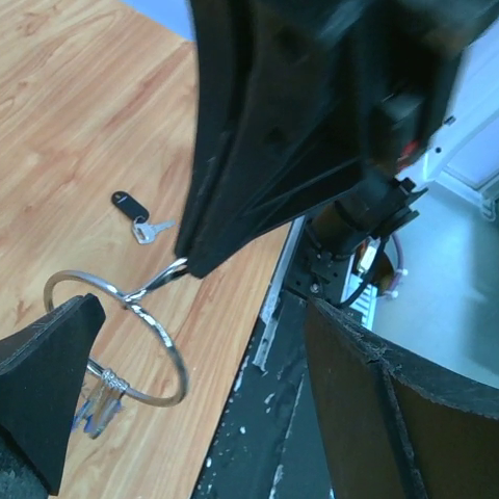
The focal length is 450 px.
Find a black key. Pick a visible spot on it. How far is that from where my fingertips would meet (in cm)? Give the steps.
Where the fingertips would meet: at (196, 306), depth ~ 14.9 cm
Black key: at (126, 203), depth ~ 49.2 cm
Forward = object depth - fingertip depth = 49.2 - 14.9 = 34.3 cm
Right of the fingertips ~ -8.0 cm
Down from the fingertips ~ -7.3 cm
Straight-line distance = sqrt(forward**2 + right**2 + down**2) = sqrt(34.3**2 + (-8.0)**2 + (-7.3)**2) = 36.0 cm
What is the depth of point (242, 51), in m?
0.118
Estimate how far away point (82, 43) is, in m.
0.610
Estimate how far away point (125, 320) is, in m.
0.427
